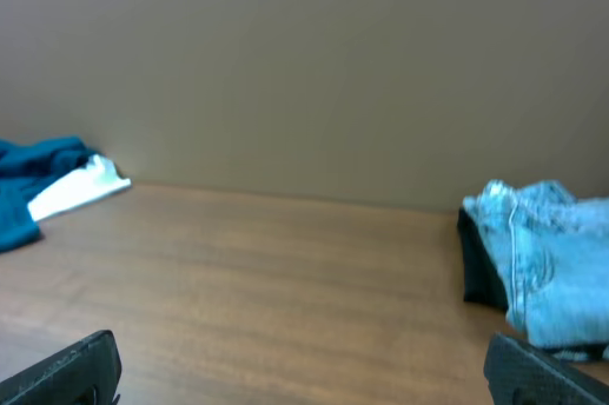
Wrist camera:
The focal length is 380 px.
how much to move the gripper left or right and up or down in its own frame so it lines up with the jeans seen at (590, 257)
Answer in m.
Right: 0.266 meters, down: 0.119 meters.
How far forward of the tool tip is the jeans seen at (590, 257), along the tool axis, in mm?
About 240 millimeters.
